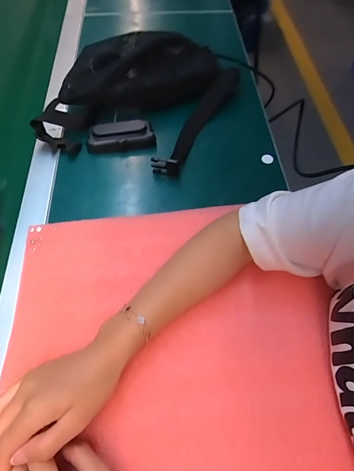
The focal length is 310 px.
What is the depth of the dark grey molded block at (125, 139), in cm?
49.4
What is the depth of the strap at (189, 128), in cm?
51.2
